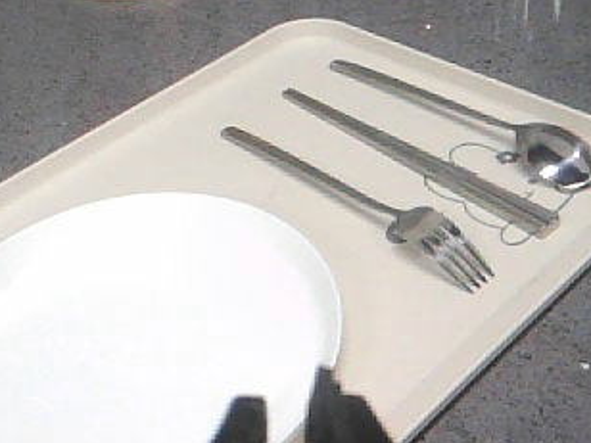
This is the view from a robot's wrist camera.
The vector from the surface at (378, 303) to the surface at (574, 66) has a length of 21.8 centimetres.
The vector from the surface at (14, 248) to the surface at (213, 238) has a length of 9.5 centimetres.
The vector from the surface at (361, 282) to the surface at (177, 426) has a length of 10.8 centimetres.
Seen from the camera, the surface at (177, 426) lies at a depth of 37.5 centimetres.
From the lens, the surface at (102, 211) is about 47.2 centimetres away.
In camera coordinates, the surface at (378, 303) has a depth of 41.6 centimetres.
Of the surface at (213, 238) and the surface at (574, 66), the camera is closer to the surface at (213, 238).
The photo places the surface at (14, 248) at a depth of 45.0 centimetres.
